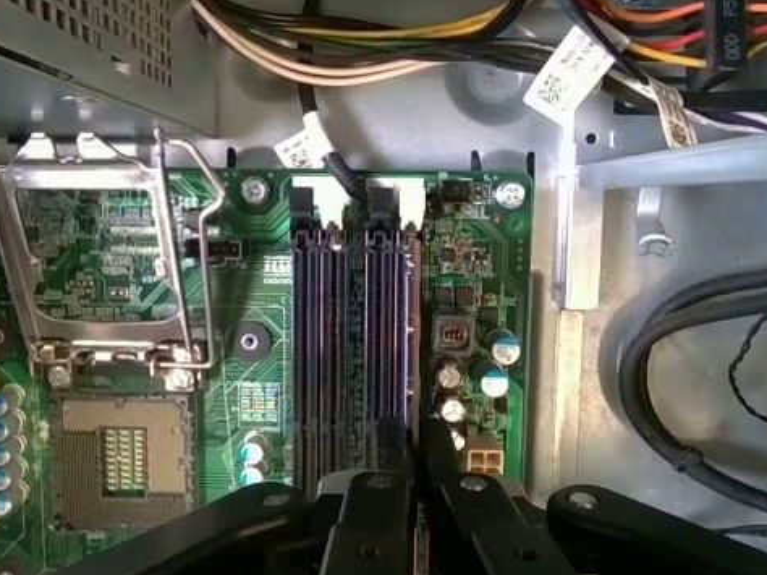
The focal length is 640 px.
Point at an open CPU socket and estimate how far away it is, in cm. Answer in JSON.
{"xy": [117, 459], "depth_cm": 18.9}
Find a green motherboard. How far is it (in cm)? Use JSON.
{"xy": [256, 371], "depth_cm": 18.7}
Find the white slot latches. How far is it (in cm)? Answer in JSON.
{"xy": [410, 200], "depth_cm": 16.5}
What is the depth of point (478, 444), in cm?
18.0
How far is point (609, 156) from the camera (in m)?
0.185
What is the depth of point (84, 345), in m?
0.179
